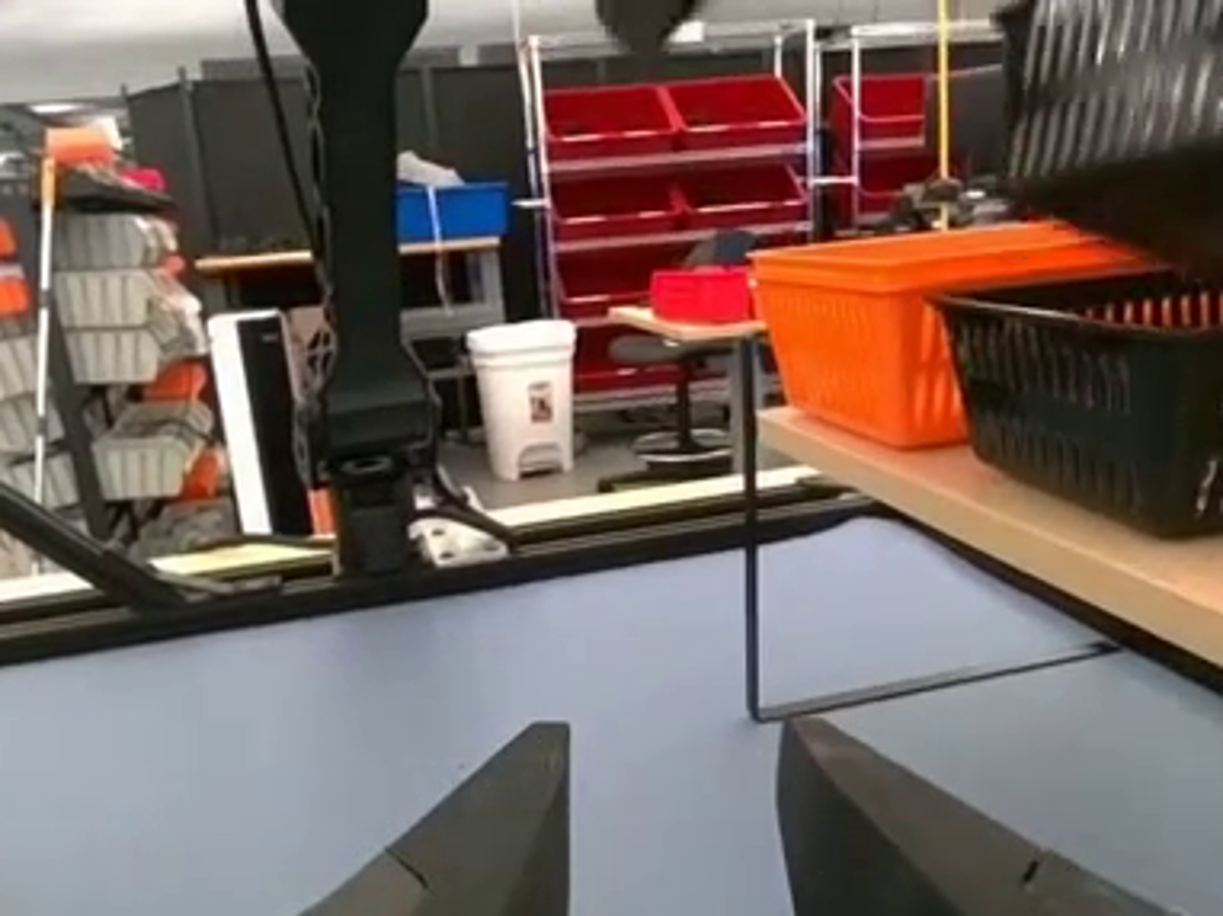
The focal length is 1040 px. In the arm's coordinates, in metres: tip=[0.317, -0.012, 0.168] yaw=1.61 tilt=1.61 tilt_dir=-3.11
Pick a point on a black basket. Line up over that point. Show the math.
Black basket: at (1202, 414)
Where the gripper would land: below the picture
Offset right in the picture ≈ 0.131 m
Offset up in the picture ≈ 0.134 m
Picture right, in the arm's axes = (cos(yaw), sin(yaw)) = (cos(1.61), sin(1.61)) = (-0.039, 0.999)
Picture up, in the arm's axes = (-sin(yaw), cos(yaw)) = (-0.999, -0.039)
Move = offset right × picture right + offset up × picture up = 0.131 × (-0.039, 0.999) + 0.134 × (-0.999, -0.039) = (-0.139, 0.126) m
Target = tip + move = (0.317, -0.012) + (-0.139, 0.126) = (0.178, 0.114) m
Length of the move = √((-0.139)² + 0.126²) = 0.188 m
Lined up before moving (within 0.02 m)? 0.188 ≥ 0.02, so no
